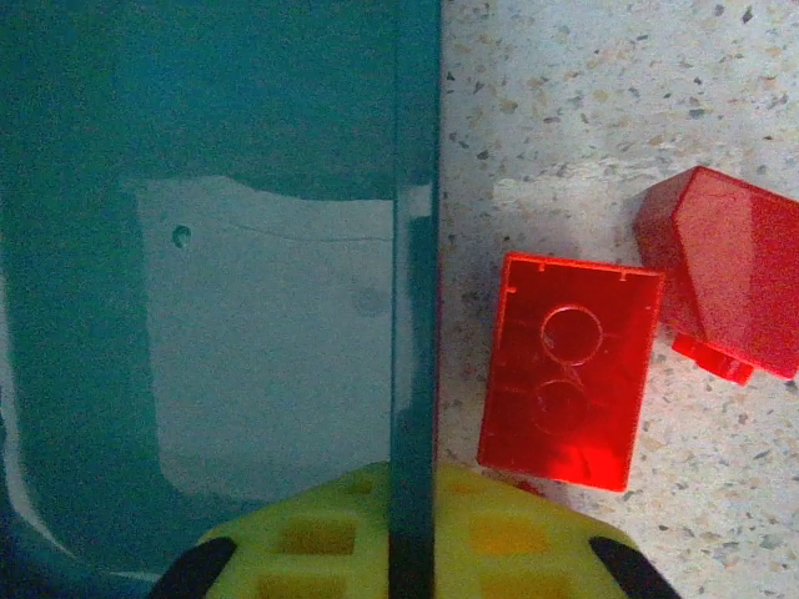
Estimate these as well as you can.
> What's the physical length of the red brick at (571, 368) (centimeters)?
4.7 cm
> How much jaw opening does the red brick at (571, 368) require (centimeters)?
3.2 cm
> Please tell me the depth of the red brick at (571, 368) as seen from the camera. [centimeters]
10.3 cm
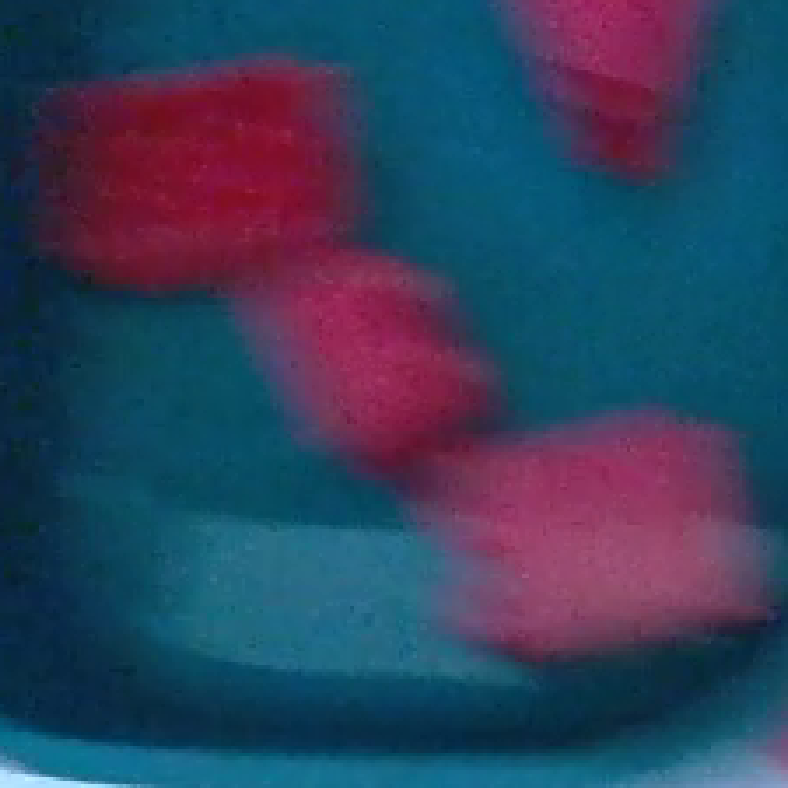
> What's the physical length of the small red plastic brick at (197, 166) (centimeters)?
5.7 cm
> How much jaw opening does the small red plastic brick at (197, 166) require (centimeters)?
3.8 cm
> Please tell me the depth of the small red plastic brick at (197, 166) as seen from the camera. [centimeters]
24.6 cm
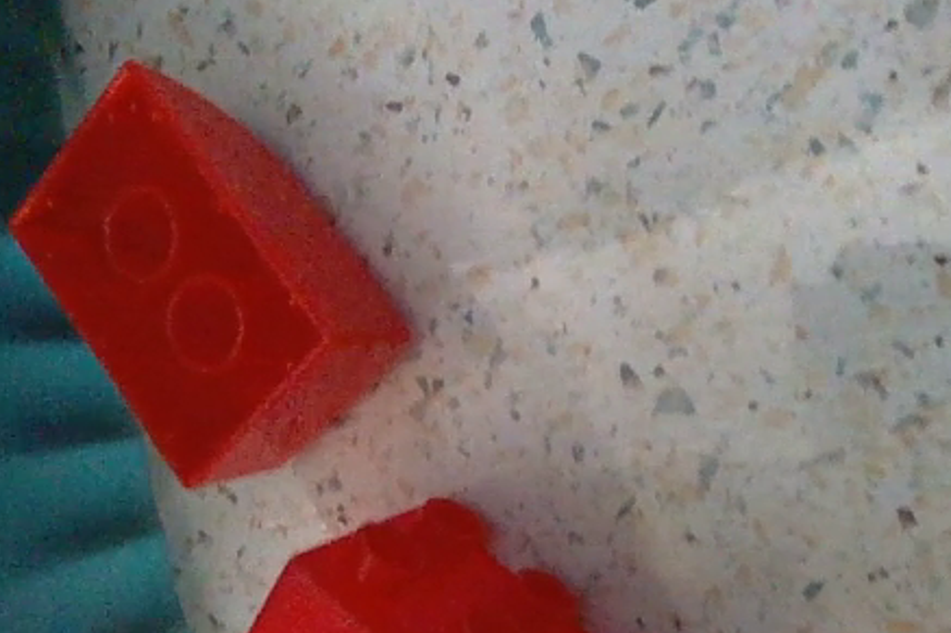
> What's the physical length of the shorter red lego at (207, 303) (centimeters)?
5.2 cm
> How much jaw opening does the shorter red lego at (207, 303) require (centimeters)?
3.7 cm
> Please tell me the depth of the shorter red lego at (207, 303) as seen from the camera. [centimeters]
11.0 cm
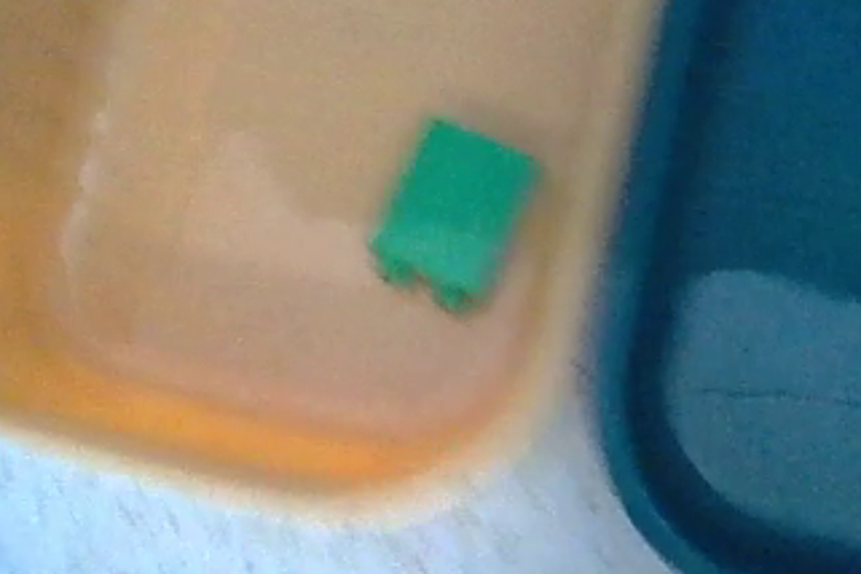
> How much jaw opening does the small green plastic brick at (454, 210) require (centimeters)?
3.4 cm
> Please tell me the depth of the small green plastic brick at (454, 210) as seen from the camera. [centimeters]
26.2 cm
